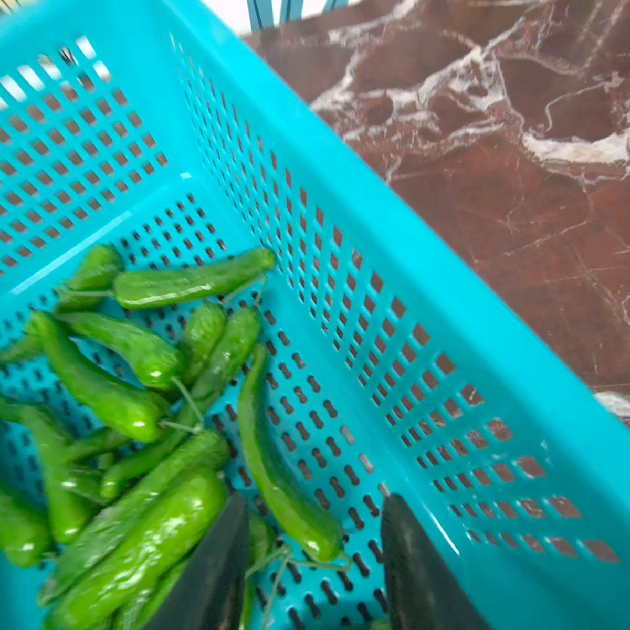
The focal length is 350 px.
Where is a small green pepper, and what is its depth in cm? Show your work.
Position in the image: (179, 519)
Edge pixels: (125, 537), (163, 574)
Size in the image = √((163 - 125)² + (574 - 537)²) = 53 px
Actual size ≈ 2.2 cm
Depth = focal length · actual size / size in the image = 350 · 2.2 / 53 = 14.5 cm
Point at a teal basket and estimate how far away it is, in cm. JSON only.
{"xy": [105, 123], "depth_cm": 22.4}
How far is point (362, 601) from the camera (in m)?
0.16
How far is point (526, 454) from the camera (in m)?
0.10
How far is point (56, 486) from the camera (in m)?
0.17
